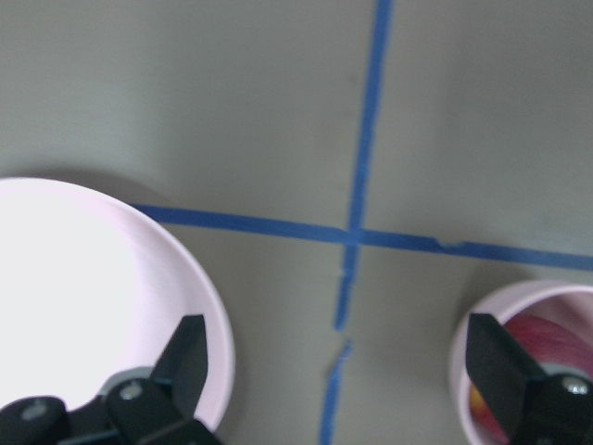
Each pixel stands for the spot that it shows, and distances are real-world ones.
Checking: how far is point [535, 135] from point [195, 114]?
Roughly 20 cm
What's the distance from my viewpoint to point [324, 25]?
Roughly 24 cm
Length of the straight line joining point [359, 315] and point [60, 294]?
Roughly 18 cm
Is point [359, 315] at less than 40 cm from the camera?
Yes
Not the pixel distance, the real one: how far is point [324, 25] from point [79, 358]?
Roughly 25 cm
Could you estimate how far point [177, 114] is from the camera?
Roughly 24 cm
